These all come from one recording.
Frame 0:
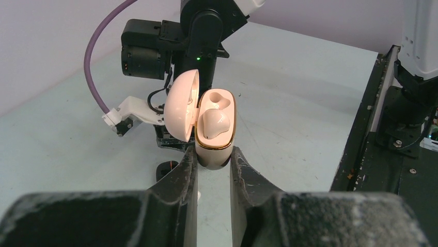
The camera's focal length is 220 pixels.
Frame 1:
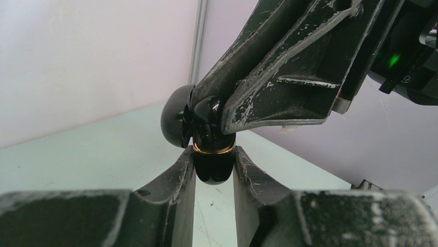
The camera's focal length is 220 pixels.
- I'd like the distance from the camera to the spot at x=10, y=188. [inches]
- Roughly 17.3 inches from the viewpoint.
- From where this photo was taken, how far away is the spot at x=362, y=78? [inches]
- I'd estimate 5.4 inches.
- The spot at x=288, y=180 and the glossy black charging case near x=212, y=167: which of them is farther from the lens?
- The spot at x=288, y=180 sits farther back.
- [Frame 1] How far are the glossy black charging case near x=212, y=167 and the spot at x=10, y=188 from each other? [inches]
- Around 21.2 inches, point to point.
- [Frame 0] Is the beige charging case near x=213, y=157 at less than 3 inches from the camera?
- no
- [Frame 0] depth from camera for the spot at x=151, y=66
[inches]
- I'd estimate 10.9 inches.
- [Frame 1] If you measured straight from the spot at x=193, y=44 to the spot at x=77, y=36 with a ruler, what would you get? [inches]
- About 16.8 inches.
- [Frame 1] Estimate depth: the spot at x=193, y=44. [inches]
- It's roughly 34.6 inches from the lens.
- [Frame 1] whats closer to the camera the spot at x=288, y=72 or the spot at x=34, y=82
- The spot at x=288, y=72 is closer to the camera.
